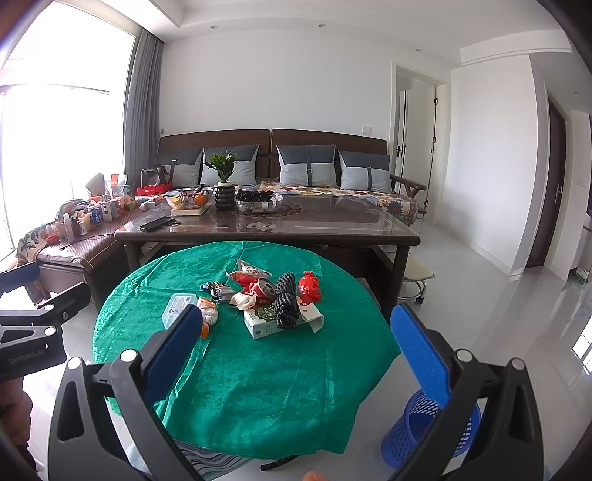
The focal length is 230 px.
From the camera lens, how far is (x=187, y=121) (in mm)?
2092

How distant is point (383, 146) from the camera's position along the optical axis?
2270 mm

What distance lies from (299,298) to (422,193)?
3.123 meters

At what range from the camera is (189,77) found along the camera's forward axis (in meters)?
1.874

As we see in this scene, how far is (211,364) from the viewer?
32.6 centimetres

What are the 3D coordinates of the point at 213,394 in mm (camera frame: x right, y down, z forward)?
(-124, 225, 272)

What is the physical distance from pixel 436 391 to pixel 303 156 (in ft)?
7.416

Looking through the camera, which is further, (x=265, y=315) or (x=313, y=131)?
(x=313, y=131)

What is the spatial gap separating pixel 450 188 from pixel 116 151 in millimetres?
3995

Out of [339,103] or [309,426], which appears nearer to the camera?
[309,426]

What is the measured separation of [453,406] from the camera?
0.044 meters

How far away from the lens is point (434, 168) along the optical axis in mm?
2609

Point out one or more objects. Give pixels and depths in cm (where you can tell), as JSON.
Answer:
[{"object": "milk carton", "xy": [260, 320], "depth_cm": 39.3}, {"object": "red can", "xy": [260, 288], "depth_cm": 43.4}, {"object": "blue perforated bin", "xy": [418, 432]}, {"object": "round table", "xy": [259, 388], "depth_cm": 29.6}, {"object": "black foam net", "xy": [286, 305]}]

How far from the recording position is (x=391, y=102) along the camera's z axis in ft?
6.957

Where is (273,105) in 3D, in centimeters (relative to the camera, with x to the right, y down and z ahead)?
(-23.7, -150.5, 211.0)

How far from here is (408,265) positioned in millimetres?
1188

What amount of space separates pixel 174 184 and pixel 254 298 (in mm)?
2076

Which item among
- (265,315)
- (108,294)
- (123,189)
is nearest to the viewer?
(265,315)
